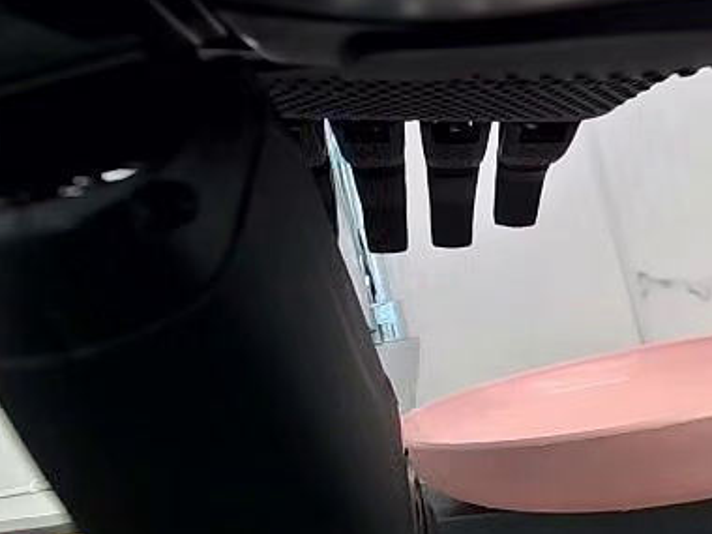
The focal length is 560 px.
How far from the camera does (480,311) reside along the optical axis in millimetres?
424

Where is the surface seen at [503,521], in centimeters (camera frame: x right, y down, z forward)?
(5.4, 9.2, 20.8)

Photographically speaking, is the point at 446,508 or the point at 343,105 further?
the point at 446,508

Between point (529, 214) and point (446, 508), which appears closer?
point (529, 214)

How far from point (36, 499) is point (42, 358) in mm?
735

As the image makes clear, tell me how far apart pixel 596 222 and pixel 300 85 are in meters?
0.353

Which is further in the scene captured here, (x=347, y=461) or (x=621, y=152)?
(x=621, y=152)

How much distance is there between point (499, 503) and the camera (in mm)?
195

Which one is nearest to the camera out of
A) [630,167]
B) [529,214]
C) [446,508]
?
[529,214]

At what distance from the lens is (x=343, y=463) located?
0.064 meters

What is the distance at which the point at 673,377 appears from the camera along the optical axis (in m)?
0.280

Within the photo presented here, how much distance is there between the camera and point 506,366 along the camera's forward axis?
0.418 metres

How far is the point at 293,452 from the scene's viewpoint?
60 mm

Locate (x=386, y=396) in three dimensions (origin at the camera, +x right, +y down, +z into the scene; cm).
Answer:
(0.4, 1.7, 7.6)

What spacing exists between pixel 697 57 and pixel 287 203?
0.046 m

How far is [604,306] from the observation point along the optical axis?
37.7 centimetres

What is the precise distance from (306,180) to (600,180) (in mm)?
355

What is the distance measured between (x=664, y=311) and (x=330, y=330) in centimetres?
36.1

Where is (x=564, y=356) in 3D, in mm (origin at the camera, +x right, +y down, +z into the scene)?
(150, 66, 396)

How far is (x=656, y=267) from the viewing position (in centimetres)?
35.5

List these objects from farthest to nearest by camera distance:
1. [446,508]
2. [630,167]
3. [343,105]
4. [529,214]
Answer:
[630,167] > [446,508] > [529,214] > [343,105]

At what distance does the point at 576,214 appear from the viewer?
0.379 meters

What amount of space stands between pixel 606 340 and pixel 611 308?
0.076ft
